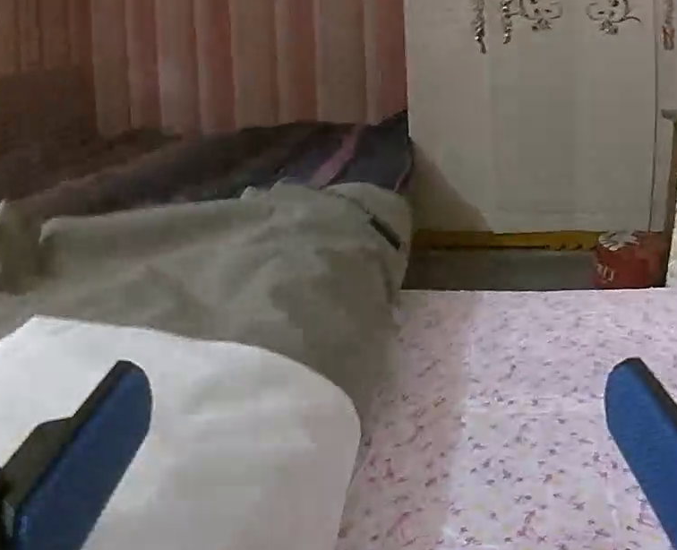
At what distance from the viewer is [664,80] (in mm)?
2106

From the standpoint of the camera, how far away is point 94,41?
3.22 meters

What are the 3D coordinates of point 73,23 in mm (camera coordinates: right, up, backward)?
(-1835, 1628, -3150)

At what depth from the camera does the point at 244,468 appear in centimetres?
18.7

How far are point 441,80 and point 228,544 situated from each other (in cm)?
245.5

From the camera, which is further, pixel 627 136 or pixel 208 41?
pixel 208 41

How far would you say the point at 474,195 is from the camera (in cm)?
251.4

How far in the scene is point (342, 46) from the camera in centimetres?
293.5

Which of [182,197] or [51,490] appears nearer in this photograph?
[51,490]

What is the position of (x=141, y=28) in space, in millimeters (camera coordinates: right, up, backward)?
(-1298, 1536, -3125)

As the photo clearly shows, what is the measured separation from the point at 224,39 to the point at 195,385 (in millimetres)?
3256

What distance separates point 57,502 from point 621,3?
267.1 cm

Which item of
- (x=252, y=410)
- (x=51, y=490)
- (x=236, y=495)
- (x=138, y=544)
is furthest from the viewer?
(x=252, y=410)

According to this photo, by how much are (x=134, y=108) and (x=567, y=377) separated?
3.56 metres

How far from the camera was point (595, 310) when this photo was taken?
1.276ft

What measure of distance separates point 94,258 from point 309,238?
147 mm

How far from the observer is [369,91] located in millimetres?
3005

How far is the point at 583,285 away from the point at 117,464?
2250mm

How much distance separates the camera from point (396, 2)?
9.083ft

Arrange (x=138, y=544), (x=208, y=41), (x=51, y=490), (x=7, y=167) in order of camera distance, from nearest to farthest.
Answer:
(x=51, y=490) < (x=138, y=544) < (x=7, y=167) < (x=208, y=41)

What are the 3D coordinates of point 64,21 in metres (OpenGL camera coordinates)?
(-1.891, 1.631, -3.098)

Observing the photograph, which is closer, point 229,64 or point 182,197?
point 182,197

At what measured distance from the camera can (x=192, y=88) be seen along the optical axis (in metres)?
3.21
